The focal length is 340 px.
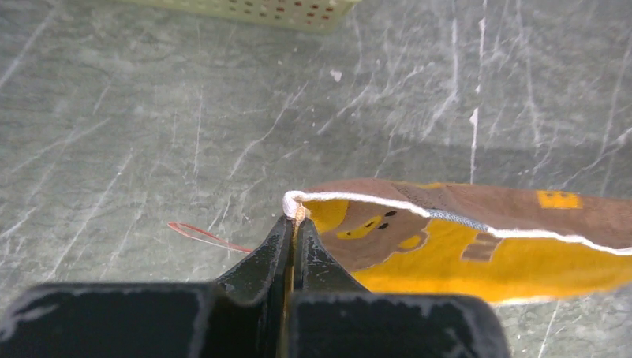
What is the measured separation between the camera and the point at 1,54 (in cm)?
30.2

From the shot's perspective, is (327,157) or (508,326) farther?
(508,326)

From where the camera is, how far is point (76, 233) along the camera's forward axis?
0.305 m

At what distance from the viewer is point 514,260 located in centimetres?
36.4

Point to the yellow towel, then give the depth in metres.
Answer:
(468, 260), 0.347 metres

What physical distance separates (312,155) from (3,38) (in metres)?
0.303

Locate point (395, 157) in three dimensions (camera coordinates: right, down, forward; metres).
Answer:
(0.089, -0.024, 0.384)

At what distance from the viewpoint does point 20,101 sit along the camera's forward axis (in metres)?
0.303

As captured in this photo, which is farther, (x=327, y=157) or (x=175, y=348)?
(x=327, y=157)

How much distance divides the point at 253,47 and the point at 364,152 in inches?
6.35

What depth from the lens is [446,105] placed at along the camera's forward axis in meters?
0.404

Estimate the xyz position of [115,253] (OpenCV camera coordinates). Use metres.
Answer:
(-0.187, 0.069, 0.312)

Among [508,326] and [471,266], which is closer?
[471,266]

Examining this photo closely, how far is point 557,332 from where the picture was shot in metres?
0.419

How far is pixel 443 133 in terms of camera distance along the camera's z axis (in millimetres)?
401

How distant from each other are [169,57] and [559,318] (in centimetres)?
54.5

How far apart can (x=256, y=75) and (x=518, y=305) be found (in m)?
0.407

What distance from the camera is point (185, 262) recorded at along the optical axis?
32.5cm
